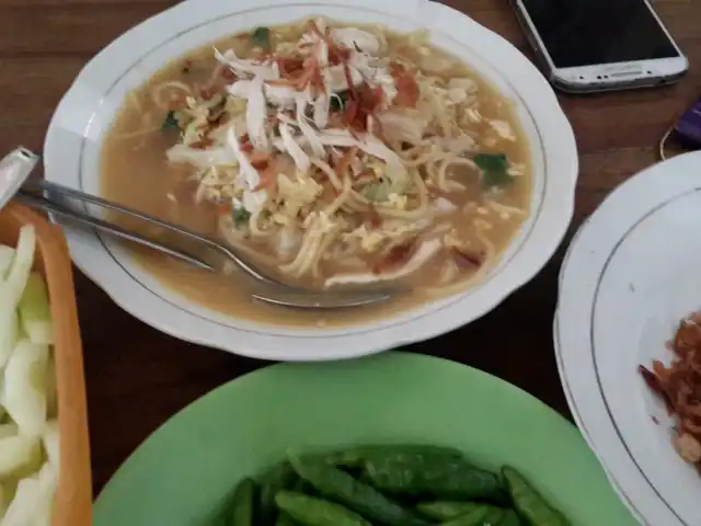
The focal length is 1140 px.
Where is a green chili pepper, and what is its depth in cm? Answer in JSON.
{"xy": [434, 478], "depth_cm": 41.8}
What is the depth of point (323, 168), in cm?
49.5
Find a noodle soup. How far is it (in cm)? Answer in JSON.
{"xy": [324, 163], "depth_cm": 49.8}
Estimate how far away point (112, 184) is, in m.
0.491
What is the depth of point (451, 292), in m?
0.451
